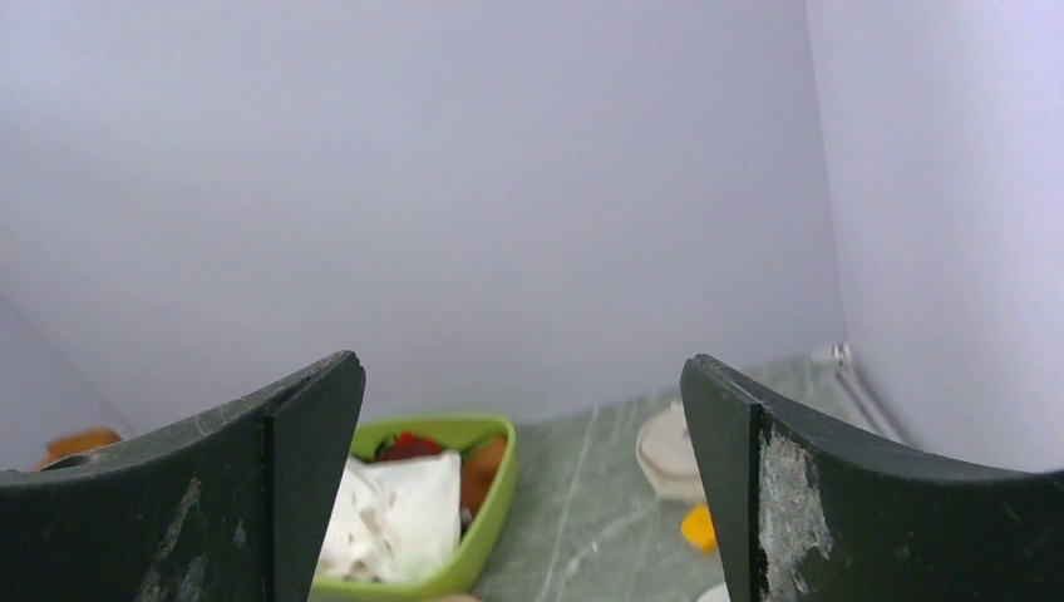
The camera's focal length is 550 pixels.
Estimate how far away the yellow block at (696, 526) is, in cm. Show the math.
Real span ≈ 4.5 cm
Edges: (692, 510), (703, 552)
Apparent span = √((703 - 692)² + (552 - 510)²) = 43 px
Depth = focal length · real span / apparent span = 550 · 4.5 / 43 = 57.6 cm
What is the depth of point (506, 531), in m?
0.715
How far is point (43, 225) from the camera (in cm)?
78.2
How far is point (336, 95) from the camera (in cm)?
67.1
